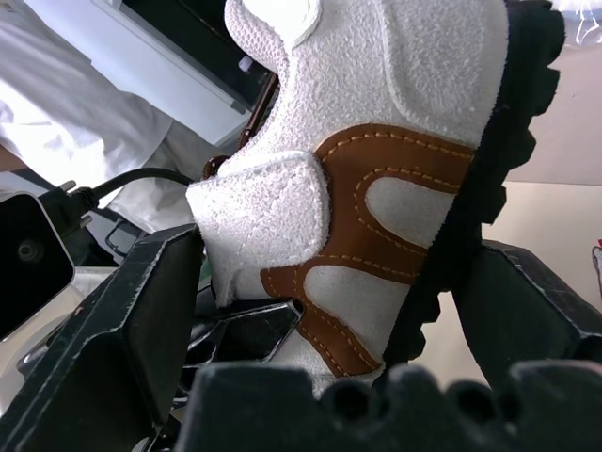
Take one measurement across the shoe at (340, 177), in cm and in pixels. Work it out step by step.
Physical span: about 6.3 cm
Opposite edges: (233, 156), (499, 210)
Apparent span = sqrt((499 - 233)^2 + (210 - 156)^2) = 271 px
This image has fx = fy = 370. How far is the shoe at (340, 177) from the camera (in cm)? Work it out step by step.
Distance from the camera = focal length * physical span / apparent span = 370 * 6.3 / 271 = 8.6 cm
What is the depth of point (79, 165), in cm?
85.7
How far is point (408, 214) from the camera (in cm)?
7.9
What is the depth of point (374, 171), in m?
0.08
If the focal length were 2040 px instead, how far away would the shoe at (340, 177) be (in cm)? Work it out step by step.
Distance from the camera = focal length * physical span / apparent span = 2040 * 6.3 / 271 = 47.4 cm
